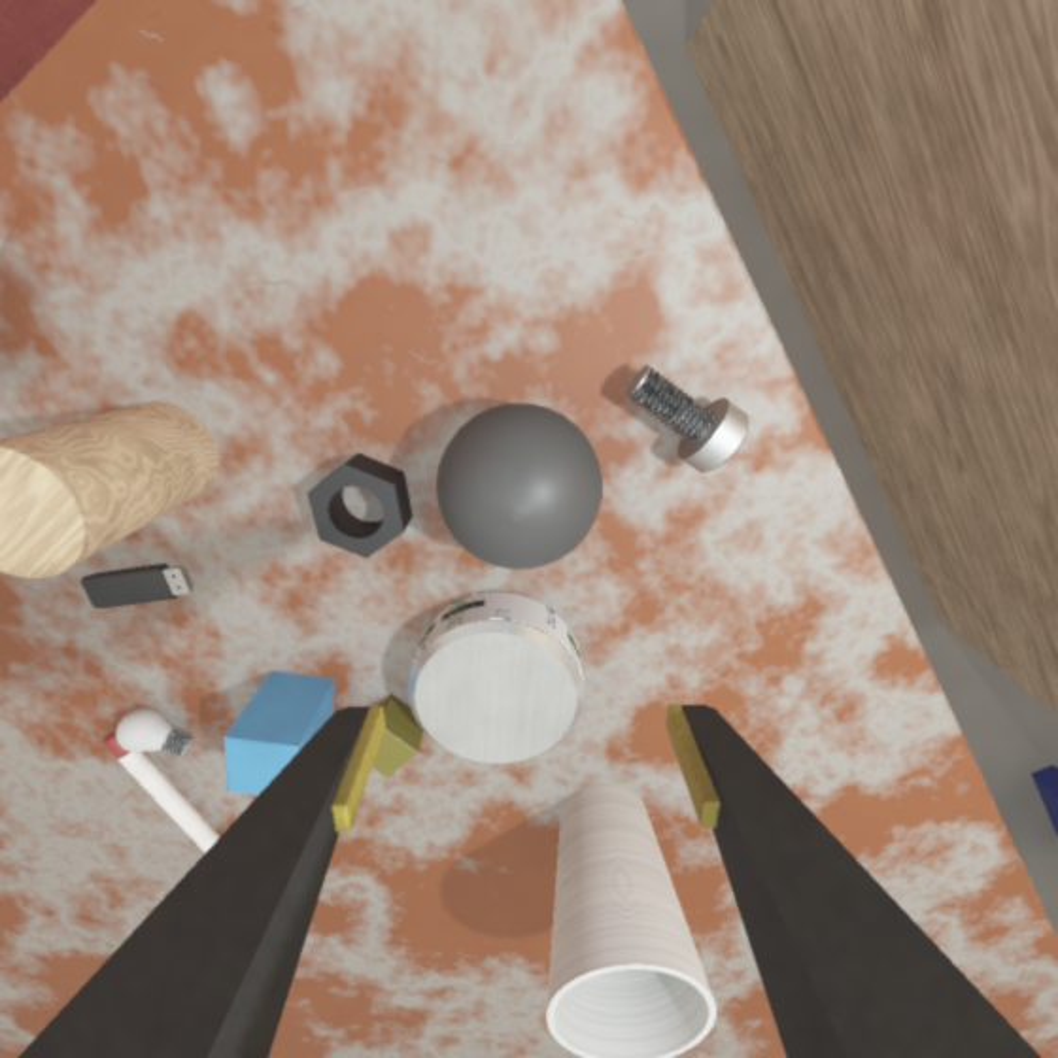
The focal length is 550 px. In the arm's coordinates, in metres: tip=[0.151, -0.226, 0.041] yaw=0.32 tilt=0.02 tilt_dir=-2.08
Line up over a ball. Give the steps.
Ball: at (518, 486)
Spot straight below the gripper: (529, 495)
Gap right in the picture ≈ -0.004 m
Gap up in the picture ≈ 0.003 m
Picture right, in the arm's axes = (cos(yaw), sin(yaw)) = (cos(0.32), sin(0.32)) = (0.949, 0.315)
Picture up, in the arm's axes = (-sin(yaw), cos(yaw)) = (-0.315, 0.949)
Move = gap right × picture right + gap up × picture up = -0.004 × (0.949, 0.315) + 0.003 × (-0.315, 0.949) = (-0.005, 0.002) m
Goal = tip + move = (0.151, -0.226) + (-0.005, 0.002) = (0.146, -0.224) m
Distance to move = √((-0.005)² + 0.002²) = 0.005 m
Lined up to begin with (within 0.02 m)? 0.005 < 0.02, so yes
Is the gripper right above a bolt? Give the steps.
Bolt: at (690, 420)
Spot straight below the gripper: (529, 495)
Gap right in the picture ≈ 0.065 m
Gap up in the picture ≈ 0.018 m
Picture right, in the arm's axes = (cos(yaw), sin(yaw)) = (cos(0.32), sin(0.32)) = (0.949, 0.315)
Picture up, in the arm's axes = (-sin(yaw), cos(yaw)) = (-0.315, 0.949)
Move = gap right × picture right + gap up × picture up = 0.065 × (0.949, 0.315) + 0.018 × (-0.315, 0.949) = (0.056, 0.038) m
Goal = tip + move = (0.151, -0.226) + (0.056, 0.038) = (0.207, -0.188) m
Distance to move = √(0.056² + 0.038²) = 0.068 m
Lined up (within 0.02 m)? 0.068 ≥ 0.02, so no
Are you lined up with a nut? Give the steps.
Nut: at (350, 526)
Spot straight below the gripper: (529, 495)
Gap right in the picture ≈ -0.083 m
Gap up in the picture ≈ -0.034 m
Picture right, in the arm's axes = (cos(yaw), sin(yaw)) = (cos(0.32), sin(0.32)) = (0.949, 0.315)
Picture up, in the arm's axes = (-sin(yaw), cos(yaw)) = (-0.315, 0.949)
Move = gap right × picture right + gap up × picture up = -0.083 × (0.949, 0.315) + (-0.034) × (-0.315, 0.949) = (-0.068, -0.058) m
Goal = tip + move = (0.151, -0.226) + (-0.068, -0.058) = (0.083, -0.284) m
Distance to move = √((-0.068)² + (-0.058)²) = 0.089 m
Lined up (within 0.02 m)? 0.089 ≥ 0.02, so no
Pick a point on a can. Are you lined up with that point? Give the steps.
Can: at (497, 679)
Spot straight below the gripper: (529, 495)
Gap right in the picture ≈ -0.015 m
Gap up in the picture ≈ -0.100 m
Picture right, in the arm's axes = (cos(yaw), sin(yaw)) = (cos(0.32), sin(0.32)) = (0.949, 0.315)
Picture up, in the arm's axes = (-sin(yaw), cos(yaw)) = (-0.315, 0.949)
Move = gap right × picture right + gap up × picture up = -0.015 × (0.949, 0.315) + (-0.100) × (-0.315, 0.949) = (0.017, -0.100) m
Goal = tip + move = (0.151, -0.226) + (0.017, -0.100) = (0.168, -0.326) m
Distance to move = √(0.017² + (-0.100)²) = 0.101 m
Lined up (within 0.02 m)? 0.101 ≥ 0.02, so no
